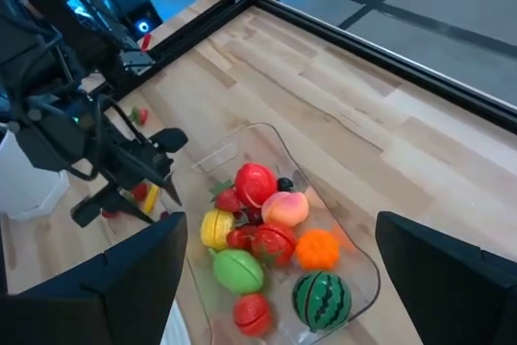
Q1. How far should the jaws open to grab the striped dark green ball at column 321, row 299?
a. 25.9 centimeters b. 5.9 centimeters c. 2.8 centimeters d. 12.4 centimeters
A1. b

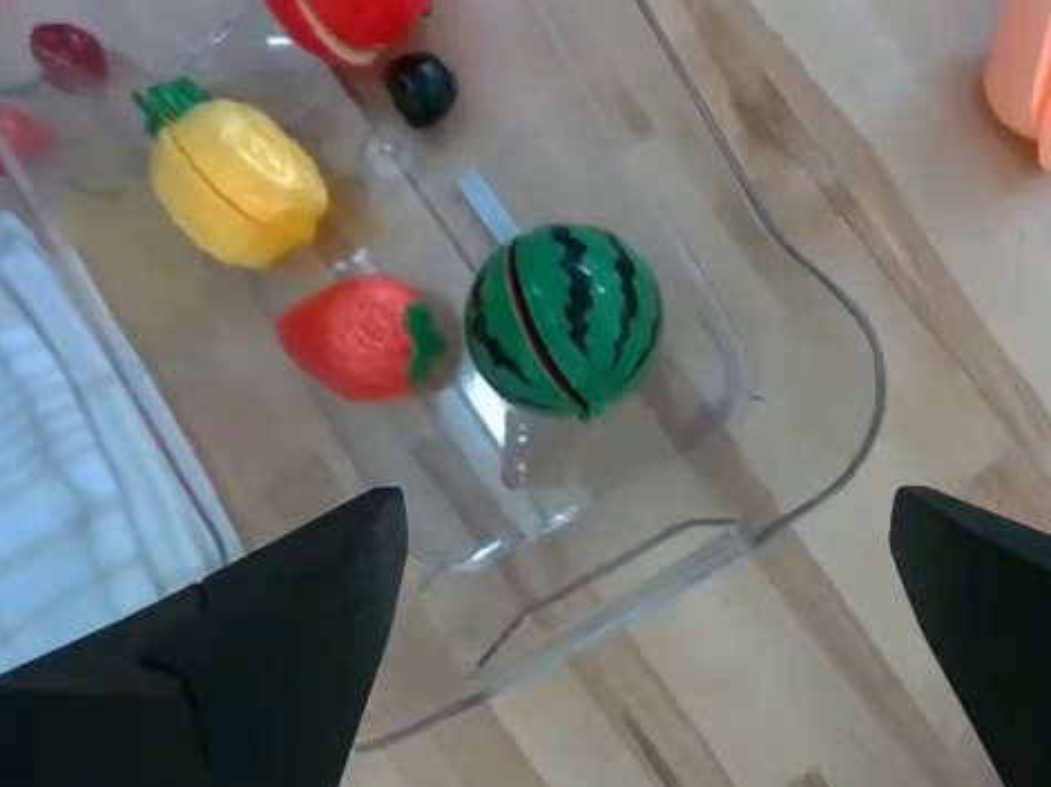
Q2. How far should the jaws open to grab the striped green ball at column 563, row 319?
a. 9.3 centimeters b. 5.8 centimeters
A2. b

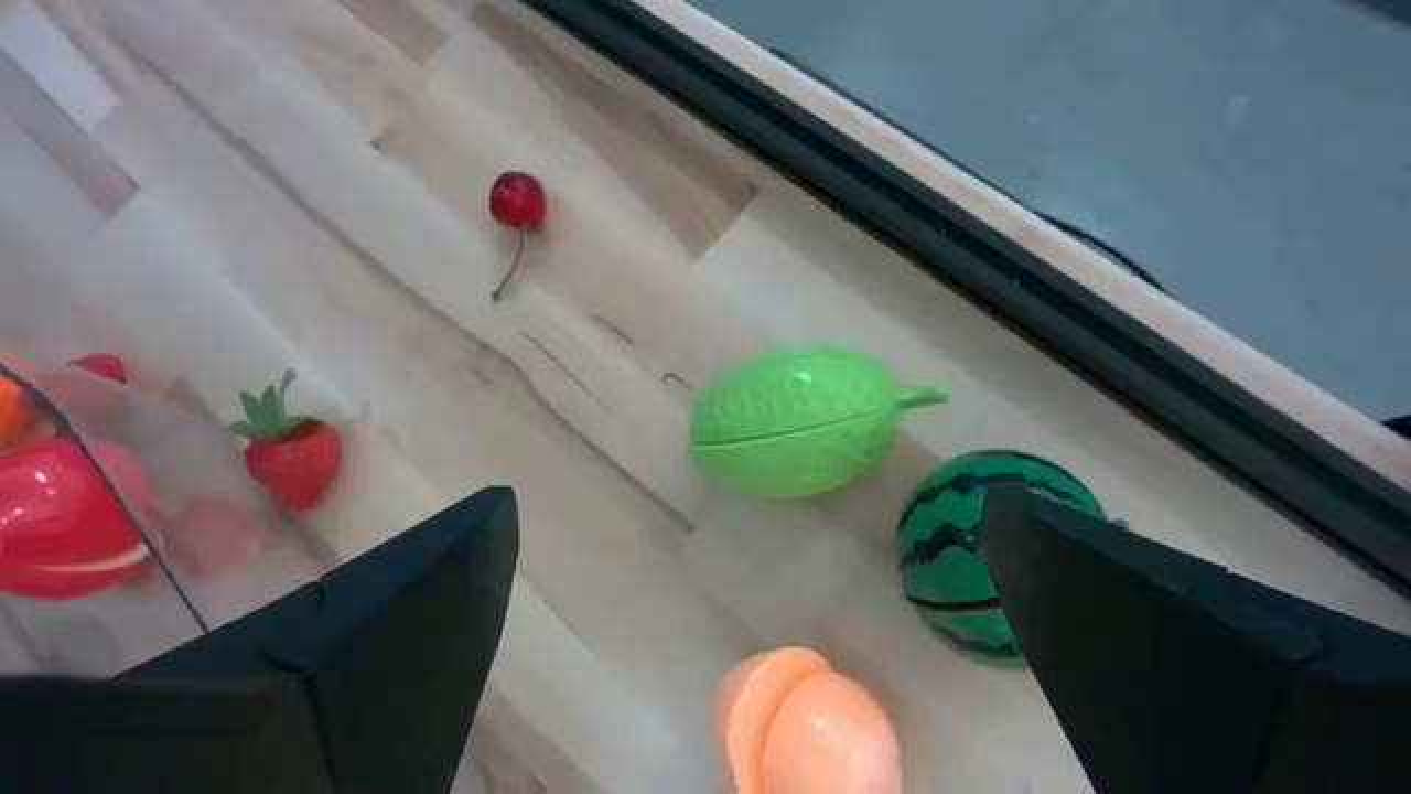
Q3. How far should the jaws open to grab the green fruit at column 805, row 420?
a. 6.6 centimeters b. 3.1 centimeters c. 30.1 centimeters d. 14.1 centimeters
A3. a

